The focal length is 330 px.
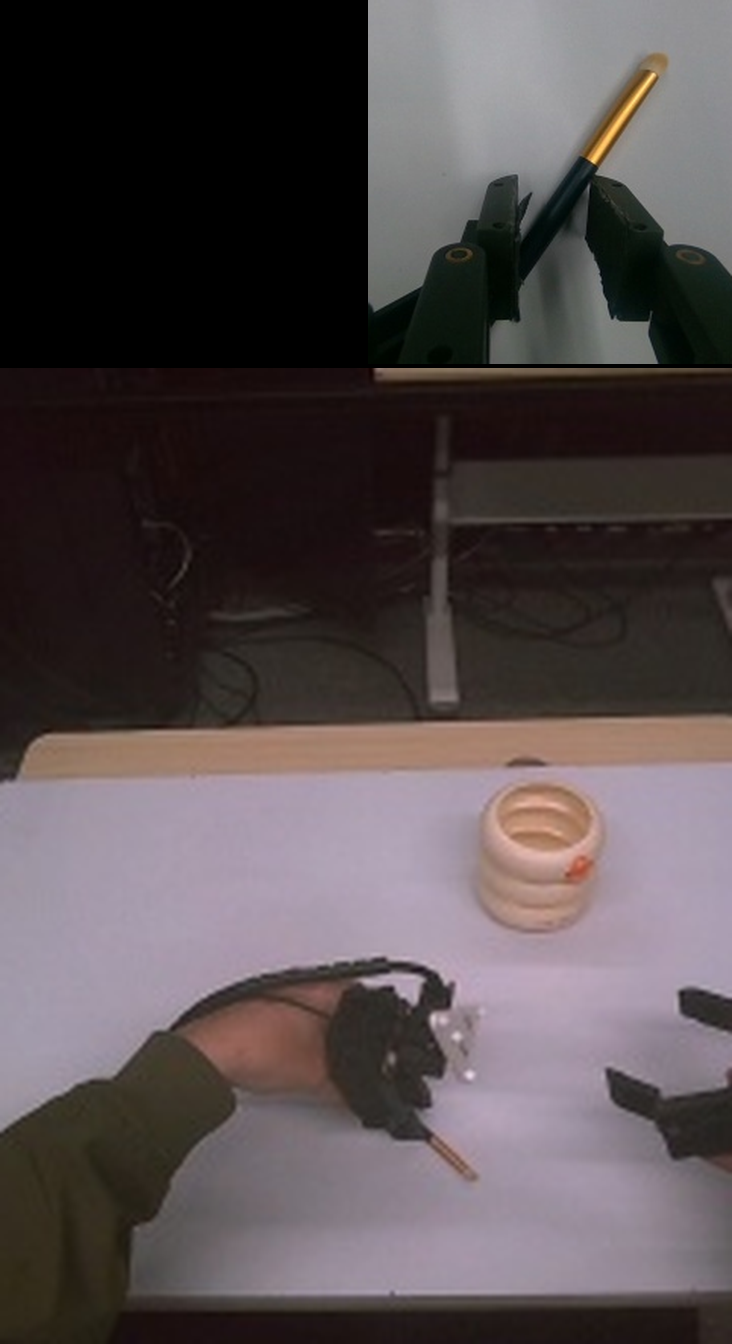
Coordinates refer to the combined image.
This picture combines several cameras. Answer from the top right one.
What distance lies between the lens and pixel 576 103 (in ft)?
0.38

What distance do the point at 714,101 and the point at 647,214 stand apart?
0.223 ft

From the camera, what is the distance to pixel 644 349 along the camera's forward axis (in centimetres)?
12.1

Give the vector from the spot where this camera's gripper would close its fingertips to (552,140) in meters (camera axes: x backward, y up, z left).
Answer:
(-0.001, 0.022, 0.000)

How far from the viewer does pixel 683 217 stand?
122 millimetres

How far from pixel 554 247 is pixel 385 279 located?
60 mm

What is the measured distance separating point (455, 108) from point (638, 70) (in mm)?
65

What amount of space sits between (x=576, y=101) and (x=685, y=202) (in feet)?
0.17

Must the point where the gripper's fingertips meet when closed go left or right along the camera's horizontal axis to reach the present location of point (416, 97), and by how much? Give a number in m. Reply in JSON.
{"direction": "left", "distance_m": 0.047}

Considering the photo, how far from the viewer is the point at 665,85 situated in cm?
11.9

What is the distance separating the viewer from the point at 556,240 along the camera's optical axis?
0.372 ft

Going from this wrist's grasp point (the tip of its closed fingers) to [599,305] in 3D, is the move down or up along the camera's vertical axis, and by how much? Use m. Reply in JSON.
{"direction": "down", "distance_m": 0.037}

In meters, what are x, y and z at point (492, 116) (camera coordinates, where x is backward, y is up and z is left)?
(-0.113, 0.023, 0.020)

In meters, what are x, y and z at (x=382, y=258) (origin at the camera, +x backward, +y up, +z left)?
(-0.110, -0.027, 0.058)

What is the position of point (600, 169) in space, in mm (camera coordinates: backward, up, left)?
(-117, 4, -17)

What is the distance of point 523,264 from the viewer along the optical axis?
0.350 ft

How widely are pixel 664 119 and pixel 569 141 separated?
3.5cm

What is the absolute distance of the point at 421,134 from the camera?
0.11m

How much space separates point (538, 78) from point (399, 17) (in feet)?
0.17

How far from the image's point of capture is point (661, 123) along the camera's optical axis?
0.12 metres

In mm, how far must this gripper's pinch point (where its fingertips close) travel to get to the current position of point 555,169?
12

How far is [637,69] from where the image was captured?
0.12 meters
